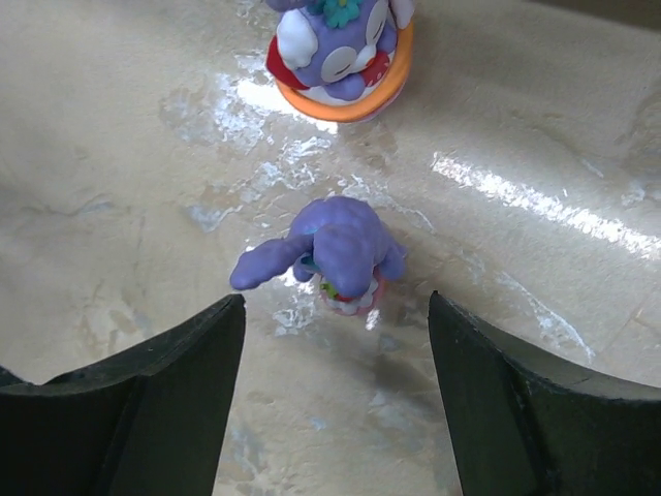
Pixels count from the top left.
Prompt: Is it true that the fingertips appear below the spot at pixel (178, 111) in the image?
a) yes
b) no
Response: a

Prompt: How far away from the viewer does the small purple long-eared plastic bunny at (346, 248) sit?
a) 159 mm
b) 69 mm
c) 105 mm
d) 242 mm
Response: c

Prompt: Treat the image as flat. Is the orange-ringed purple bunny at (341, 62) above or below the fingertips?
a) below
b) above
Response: b

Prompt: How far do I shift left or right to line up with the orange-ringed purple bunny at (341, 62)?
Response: 2 mm to the right.

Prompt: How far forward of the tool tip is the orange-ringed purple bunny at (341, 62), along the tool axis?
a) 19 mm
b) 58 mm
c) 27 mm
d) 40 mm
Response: d

